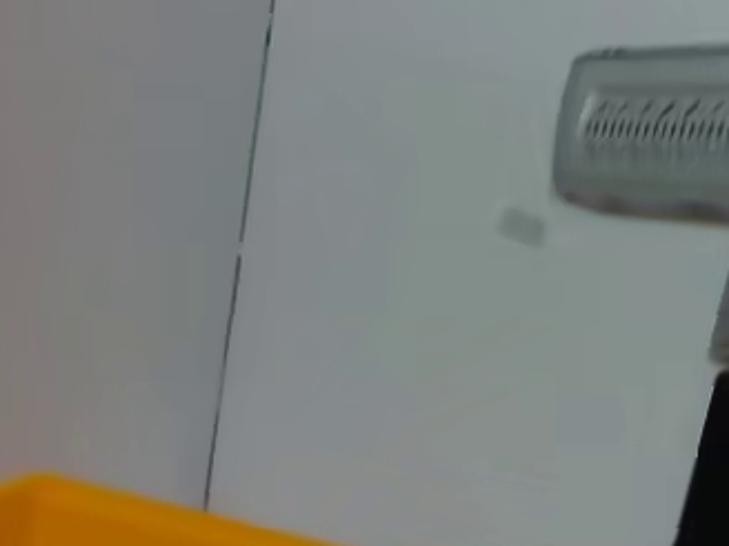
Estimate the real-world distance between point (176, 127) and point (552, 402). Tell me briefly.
approx 0.311 meters
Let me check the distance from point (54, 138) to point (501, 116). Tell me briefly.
Roughly 0.327 meters.
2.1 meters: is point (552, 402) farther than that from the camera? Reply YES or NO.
NO
